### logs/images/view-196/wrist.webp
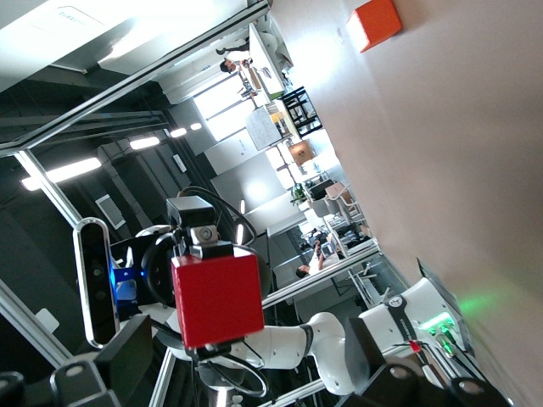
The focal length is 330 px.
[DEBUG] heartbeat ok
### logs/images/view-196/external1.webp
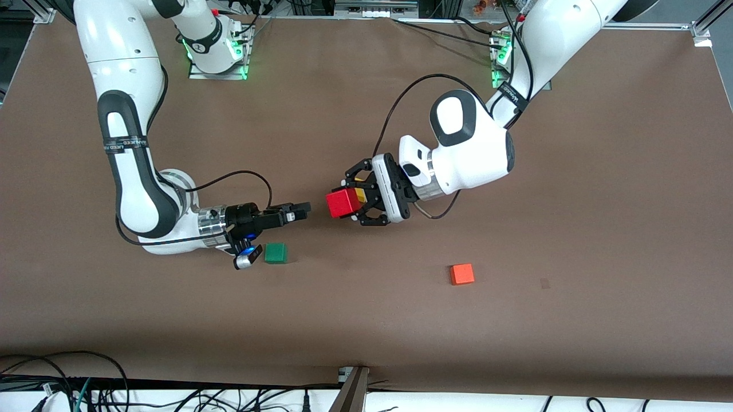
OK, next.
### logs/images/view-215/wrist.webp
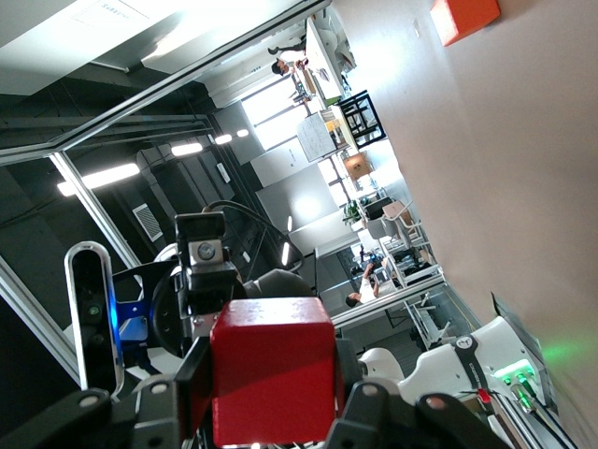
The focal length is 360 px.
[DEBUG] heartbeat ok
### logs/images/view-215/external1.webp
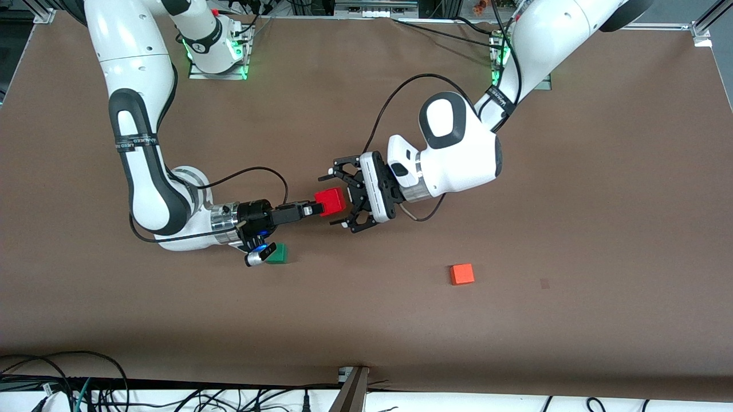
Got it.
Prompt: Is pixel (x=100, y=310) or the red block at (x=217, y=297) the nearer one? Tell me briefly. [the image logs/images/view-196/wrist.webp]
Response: Should be the red block at (x=217, y=297).

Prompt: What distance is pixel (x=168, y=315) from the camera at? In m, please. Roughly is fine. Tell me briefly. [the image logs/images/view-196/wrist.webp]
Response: 0.36 meters from the camera.

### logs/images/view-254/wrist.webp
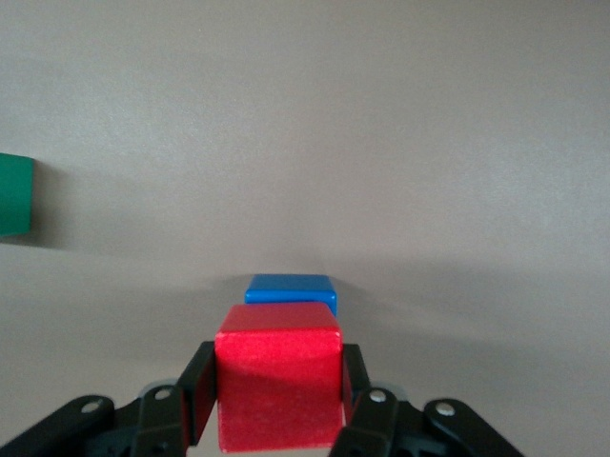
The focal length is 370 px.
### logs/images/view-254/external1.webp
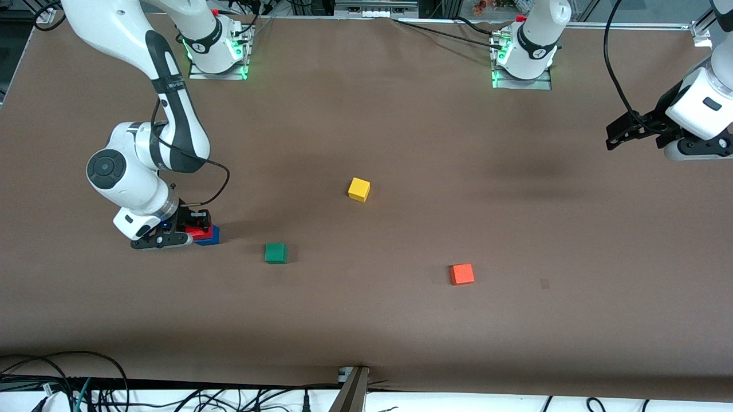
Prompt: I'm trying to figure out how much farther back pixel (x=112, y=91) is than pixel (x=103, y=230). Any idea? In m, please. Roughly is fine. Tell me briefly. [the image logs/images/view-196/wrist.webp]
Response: Something like 0.98 meters.

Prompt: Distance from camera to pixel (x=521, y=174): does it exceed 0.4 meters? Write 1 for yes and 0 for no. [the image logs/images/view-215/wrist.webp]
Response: 1

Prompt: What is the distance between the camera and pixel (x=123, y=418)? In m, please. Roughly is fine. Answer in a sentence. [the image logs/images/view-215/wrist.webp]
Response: The depth is 0.11 meters.

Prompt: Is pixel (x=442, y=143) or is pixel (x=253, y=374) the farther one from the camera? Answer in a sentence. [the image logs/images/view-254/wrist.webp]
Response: The more distant is pixel (x=442, y=143).

